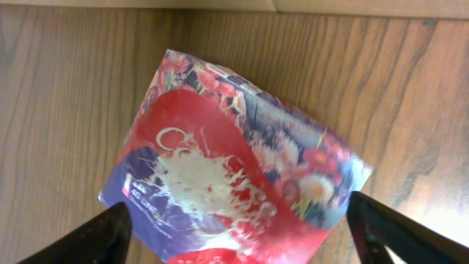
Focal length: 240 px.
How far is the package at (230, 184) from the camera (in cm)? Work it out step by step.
Real size ≈ 12.5 cm
Edge pixels: (131, 128), (324, 238)
Size in the image = √((324 − 131)² + (238 − 128)²) = 222 px
Depth = focal length × real size / size in the image = 240 × 12.5 / 222 = 13.5 cm
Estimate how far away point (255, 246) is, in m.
0.122
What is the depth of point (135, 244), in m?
0.084
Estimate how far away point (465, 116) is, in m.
0.134
